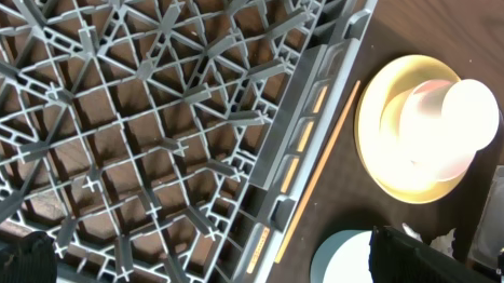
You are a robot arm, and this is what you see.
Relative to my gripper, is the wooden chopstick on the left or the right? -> Right
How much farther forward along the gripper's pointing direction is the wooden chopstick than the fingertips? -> 12.9 inches
